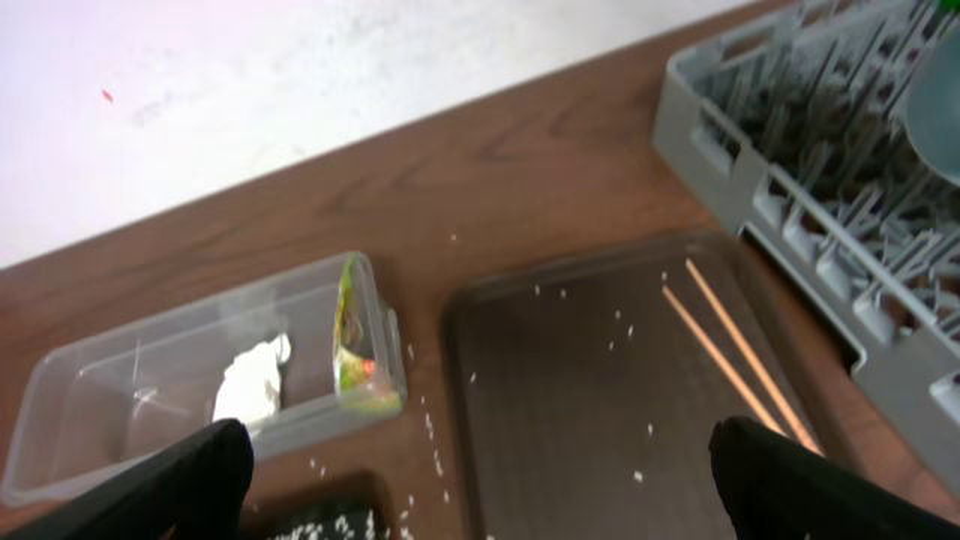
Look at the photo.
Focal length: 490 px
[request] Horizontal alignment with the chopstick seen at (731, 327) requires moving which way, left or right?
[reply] right
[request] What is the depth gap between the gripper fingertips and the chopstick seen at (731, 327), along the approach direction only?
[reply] 29.5 cm
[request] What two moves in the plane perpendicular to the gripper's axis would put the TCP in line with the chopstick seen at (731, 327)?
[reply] right 22.0 cm; down 16.4 cm
